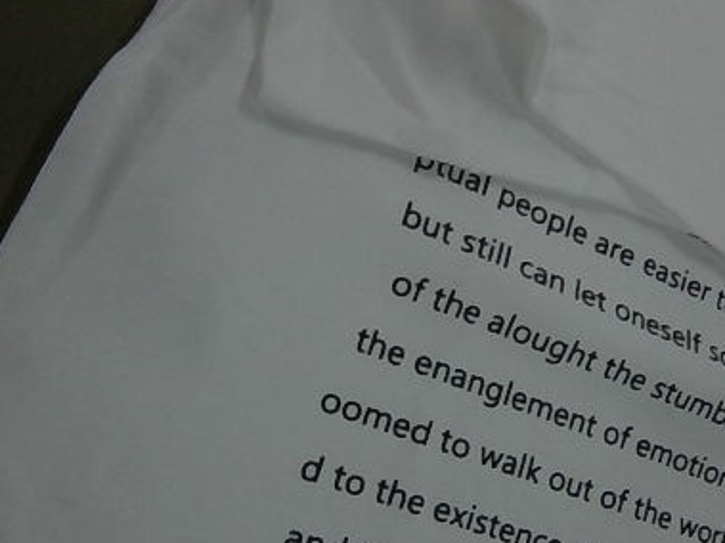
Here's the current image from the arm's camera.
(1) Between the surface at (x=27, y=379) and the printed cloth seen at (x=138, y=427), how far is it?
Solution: around 34 mm
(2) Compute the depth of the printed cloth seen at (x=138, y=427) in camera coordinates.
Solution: around 266 mm
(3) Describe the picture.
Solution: A close-up shows pale, wrinkled fabric with slanted lines of black text, folded over near the top, against a dark area in the upper left corner.
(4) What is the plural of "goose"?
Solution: The plural of "goose" is "geese".
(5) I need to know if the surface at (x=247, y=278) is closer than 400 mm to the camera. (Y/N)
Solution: Y
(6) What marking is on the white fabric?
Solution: It has lines of black printed English text.
